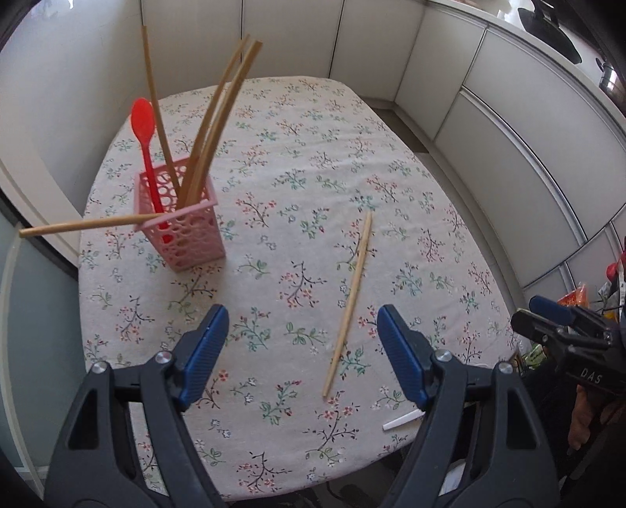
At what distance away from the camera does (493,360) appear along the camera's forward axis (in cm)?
23.3

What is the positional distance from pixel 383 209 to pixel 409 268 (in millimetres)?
95

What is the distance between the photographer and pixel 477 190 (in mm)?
732

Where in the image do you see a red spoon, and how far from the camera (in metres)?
(144,142), 0.169 metres

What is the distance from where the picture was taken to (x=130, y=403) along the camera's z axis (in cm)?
16.4

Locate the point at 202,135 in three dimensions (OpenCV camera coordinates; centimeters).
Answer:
(-8.8, -9.7, 18.5)

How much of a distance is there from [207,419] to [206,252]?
0.177 m

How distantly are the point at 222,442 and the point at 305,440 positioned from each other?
0.269 ft

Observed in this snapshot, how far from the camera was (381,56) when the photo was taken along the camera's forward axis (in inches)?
32.58

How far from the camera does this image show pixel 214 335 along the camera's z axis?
0.269 ft

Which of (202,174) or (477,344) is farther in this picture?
(477,344)

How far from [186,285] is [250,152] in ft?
0.779

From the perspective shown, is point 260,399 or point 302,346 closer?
point 260,399

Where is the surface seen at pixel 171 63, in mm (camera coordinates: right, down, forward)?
(-524, -732, 657)

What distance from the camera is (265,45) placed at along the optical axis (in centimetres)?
71.2

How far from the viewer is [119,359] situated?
18.6 centimetres

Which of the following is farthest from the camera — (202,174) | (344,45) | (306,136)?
(344,45)

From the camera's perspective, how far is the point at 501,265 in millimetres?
678
